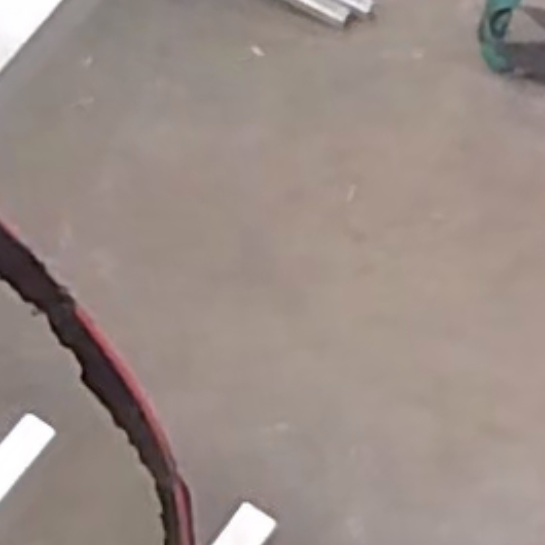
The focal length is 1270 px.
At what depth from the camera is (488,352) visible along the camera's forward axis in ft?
4.910

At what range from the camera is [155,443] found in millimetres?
1238

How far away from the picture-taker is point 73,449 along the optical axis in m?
1.456

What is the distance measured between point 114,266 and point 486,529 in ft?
1.790

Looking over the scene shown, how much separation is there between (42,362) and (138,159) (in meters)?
0.302

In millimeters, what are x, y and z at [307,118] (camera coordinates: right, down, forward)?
(46, -203, 1680)

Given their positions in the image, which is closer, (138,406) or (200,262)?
(138,406)

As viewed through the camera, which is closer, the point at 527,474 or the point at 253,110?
the point at 527,474

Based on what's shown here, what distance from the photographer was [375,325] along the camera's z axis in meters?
1.530

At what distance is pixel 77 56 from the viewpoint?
169.2cm

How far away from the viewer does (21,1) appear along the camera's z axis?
109.4 cm

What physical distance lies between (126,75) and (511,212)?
0.536 meters

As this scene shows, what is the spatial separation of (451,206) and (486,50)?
0.237m

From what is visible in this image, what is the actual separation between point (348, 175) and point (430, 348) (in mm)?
265

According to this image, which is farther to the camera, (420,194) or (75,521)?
(420,194)

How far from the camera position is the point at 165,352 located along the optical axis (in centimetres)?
150.0

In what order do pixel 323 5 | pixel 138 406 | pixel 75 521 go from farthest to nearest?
1. pixel 323 5
2. pixel 75 521
3. pixel 138 406

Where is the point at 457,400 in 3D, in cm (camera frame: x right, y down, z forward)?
(21.4, 14.8, 146.7)

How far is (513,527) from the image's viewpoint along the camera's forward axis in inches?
53.47

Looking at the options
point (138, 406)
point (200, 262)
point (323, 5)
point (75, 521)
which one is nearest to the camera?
point (138, 406)

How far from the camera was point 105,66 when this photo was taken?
1.690 m

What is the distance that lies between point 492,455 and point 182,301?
0.413 m

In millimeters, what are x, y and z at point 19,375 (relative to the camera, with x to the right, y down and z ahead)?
(-303, 123, 1508)
